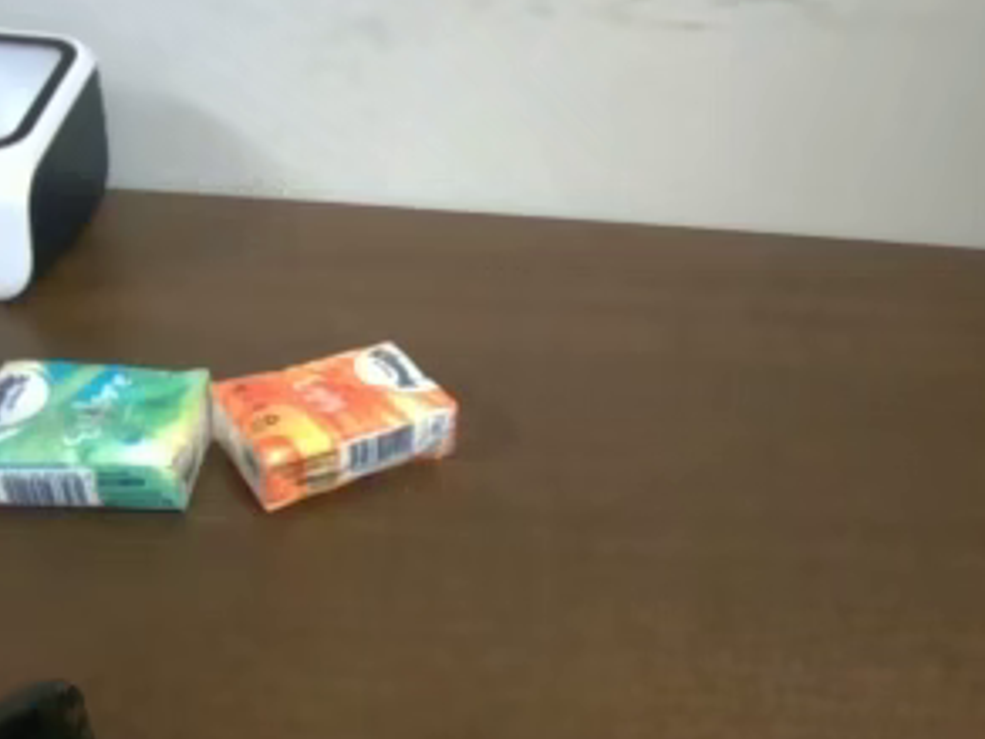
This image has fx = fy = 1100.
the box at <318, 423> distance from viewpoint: 38.5 centimetres
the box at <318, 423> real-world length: 7.9 centimetres
